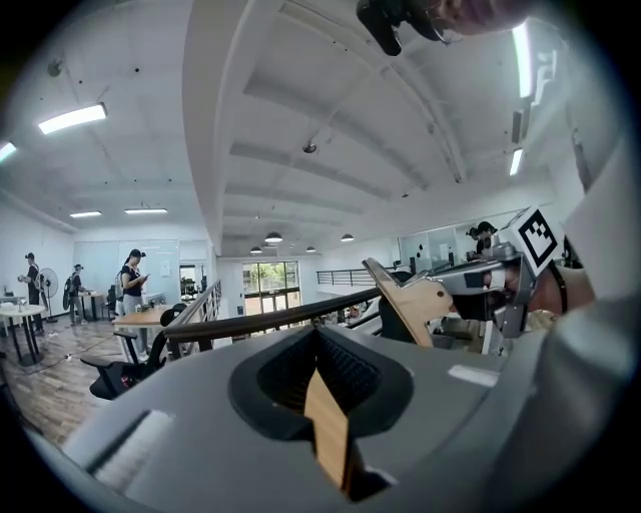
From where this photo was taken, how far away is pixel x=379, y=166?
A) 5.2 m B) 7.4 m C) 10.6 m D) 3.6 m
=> D)
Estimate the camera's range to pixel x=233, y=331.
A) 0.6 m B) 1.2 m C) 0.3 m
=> A)
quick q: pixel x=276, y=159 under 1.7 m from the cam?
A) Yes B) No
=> B)
